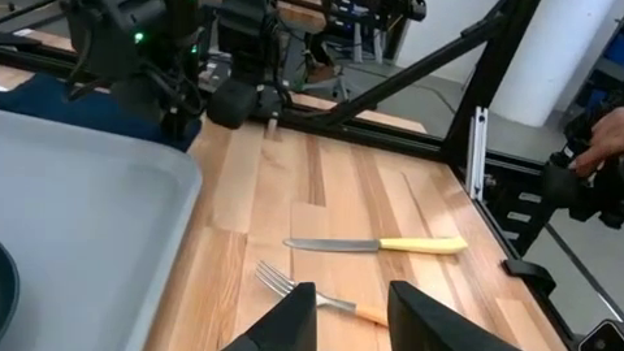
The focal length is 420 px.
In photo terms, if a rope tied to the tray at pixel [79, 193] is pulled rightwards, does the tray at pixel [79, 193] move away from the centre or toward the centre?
toward the centre
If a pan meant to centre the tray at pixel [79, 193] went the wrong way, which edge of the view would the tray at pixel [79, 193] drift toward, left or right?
left
